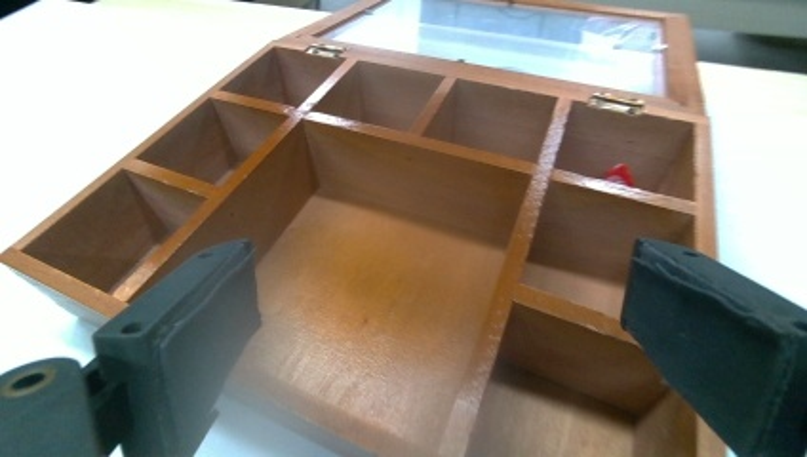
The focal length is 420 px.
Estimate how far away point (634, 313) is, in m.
0.088
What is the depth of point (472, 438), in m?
0.157
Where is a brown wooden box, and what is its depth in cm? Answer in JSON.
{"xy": [402, 168], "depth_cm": 20.9}
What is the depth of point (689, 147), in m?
0.193
